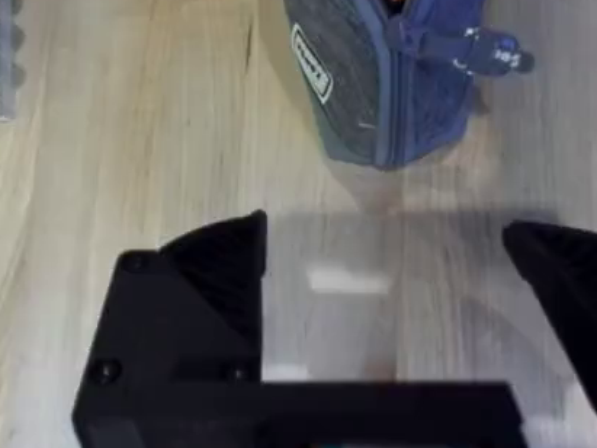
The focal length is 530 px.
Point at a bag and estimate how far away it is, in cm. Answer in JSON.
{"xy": [390, 64], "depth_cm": 21.3}
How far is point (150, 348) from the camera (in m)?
0.115
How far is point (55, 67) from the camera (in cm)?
34.8
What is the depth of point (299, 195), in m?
0.296
